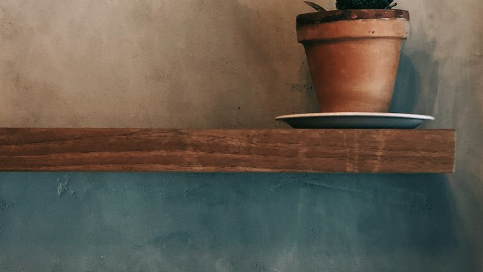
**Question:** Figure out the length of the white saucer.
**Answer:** Roughly 0.151 meters.

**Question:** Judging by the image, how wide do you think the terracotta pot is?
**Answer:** Roughly 0.100 meters.

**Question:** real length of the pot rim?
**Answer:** Roughly 0.111 meters.

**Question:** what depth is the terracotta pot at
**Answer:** Roughly 0.891 meters.

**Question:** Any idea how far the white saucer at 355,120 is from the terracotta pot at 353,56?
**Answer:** Roughly 0.071 meters.

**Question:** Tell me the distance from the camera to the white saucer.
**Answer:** Roughly 0.860 meters.

